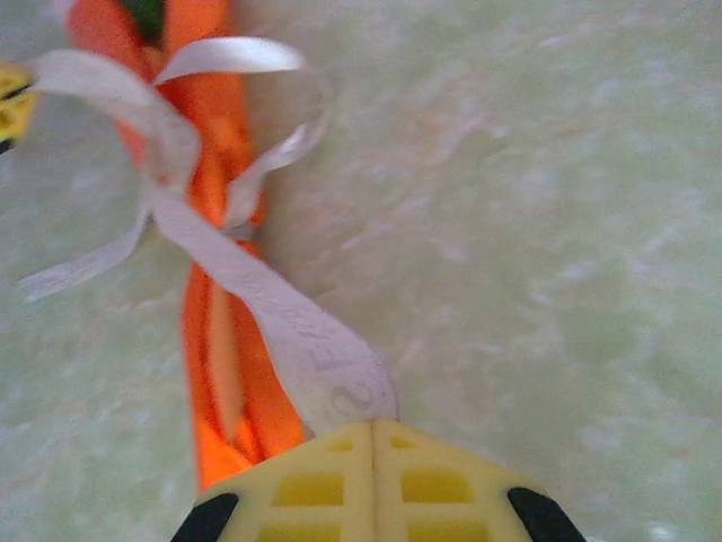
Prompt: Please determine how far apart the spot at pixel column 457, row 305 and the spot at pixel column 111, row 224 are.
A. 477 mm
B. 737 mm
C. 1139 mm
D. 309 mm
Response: D

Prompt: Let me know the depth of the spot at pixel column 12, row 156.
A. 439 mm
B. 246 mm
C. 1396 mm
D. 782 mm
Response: A

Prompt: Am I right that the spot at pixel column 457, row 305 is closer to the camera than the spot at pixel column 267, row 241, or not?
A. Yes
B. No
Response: A

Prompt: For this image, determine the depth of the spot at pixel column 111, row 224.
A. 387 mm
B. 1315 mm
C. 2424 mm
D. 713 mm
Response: A

